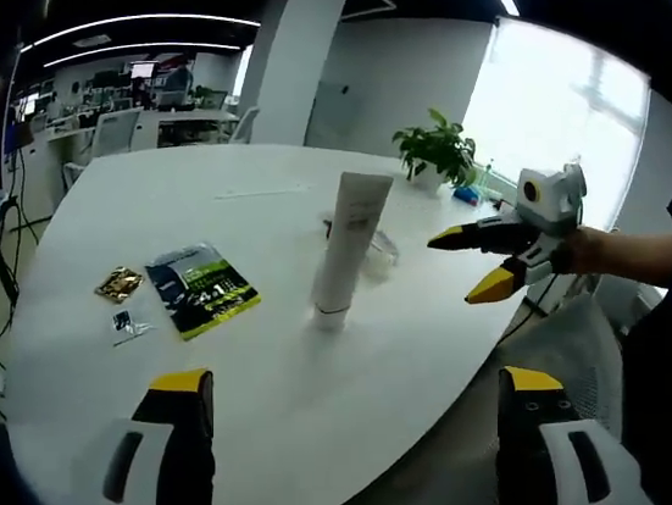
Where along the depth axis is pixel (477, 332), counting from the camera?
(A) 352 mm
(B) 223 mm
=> A
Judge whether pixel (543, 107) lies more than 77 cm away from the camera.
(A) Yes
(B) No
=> A
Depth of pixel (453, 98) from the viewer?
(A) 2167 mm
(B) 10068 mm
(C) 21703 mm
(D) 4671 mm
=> A
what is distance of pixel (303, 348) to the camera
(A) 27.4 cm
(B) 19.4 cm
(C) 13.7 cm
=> A
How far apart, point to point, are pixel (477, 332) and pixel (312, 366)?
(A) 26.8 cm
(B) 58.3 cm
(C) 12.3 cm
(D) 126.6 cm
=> A
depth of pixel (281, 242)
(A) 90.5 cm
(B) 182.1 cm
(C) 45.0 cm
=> C
